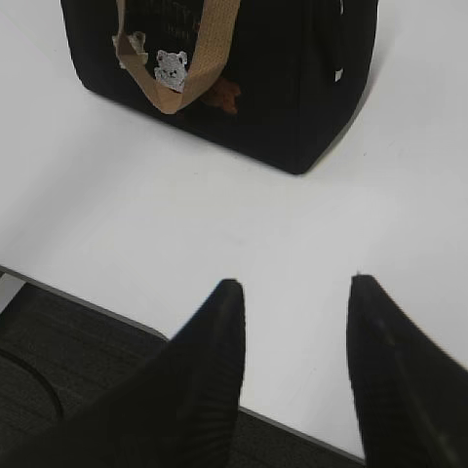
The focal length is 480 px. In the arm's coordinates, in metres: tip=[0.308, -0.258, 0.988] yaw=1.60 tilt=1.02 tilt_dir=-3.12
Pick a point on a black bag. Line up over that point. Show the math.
Black bag: pixel (272, 78)
Going straight down, the gripper lands at: (294, 455)
Offset right in the image ≈ -0.014 m
Offset up in the image ≈ 0.260 m
Image right, in the arm's axes = (cos(yaw), sin(yaw)) = (cos(1.60), sin(1.60)) = (-0.029, 1.000)
Image up, in the arm's axes = (-sin(yaw), cos(yaw)) = (-1.000, -0.029)
Move = offset right · image right + offset up · image up = -0.014 · (-0.029, 1.000) + 0.260 · (-1.000, -0.029) = (-0.260, -0.022) m
New position = tip + move = (0.308, -0.258) + (-0.260, -0.022) = (0.048, -0.280) m
Length of the move = √((-0.260)² + (-0.022)²) = 0.261 m
Lined up to begin with (within 0.02 m)? 0.261 ≥ 0.02, so no
